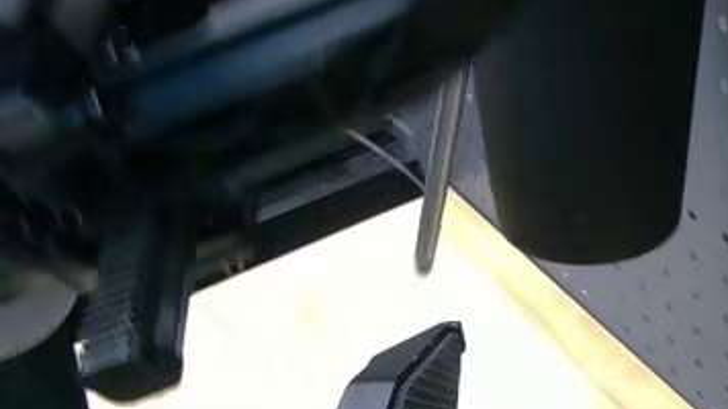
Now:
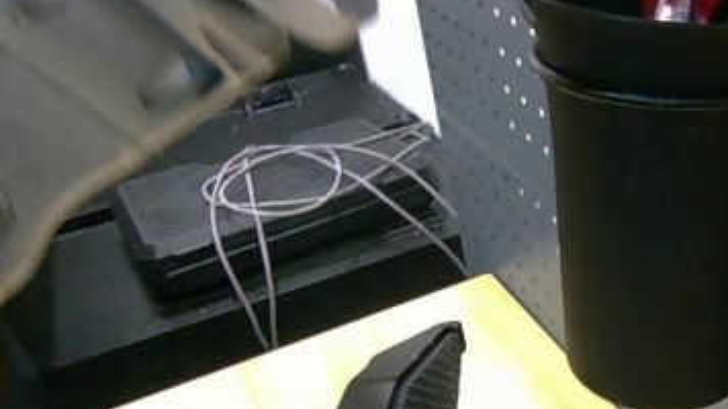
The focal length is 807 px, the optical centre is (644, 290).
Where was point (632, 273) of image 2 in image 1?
[547, 116]
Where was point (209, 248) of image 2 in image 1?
hidden
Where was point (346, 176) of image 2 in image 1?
hidden
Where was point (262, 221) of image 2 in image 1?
hidden
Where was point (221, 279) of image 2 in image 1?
hidden
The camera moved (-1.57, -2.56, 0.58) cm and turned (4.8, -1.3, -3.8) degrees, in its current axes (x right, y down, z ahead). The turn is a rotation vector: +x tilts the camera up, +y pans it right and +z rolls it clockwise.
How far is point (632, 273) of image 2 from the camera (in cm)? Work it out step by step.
Match in image 1: (547, 116)
Lens distortion: small
Without the rotation = (547, 116) rotated by (-4.8, 1.3, 3.8) degrees = (576, 181)
Shift in y = 181 - 273 = -92 px
Pixels from centre = 181 - 290 = -109 px
Depth = (focal length * move down - pixels from centre * move ahead) / shift = (807 * (-2.56) - (-109) * 0.58) / (-92) = (-2065.92 - (-63.22)) / (-92) = -2002.7 / (-92) = 21.8 cm
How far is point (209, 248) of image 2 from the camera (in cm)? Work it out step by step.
Match in image 1: hidden, so can't triangulate
Depth by eye: about 80.1 cm
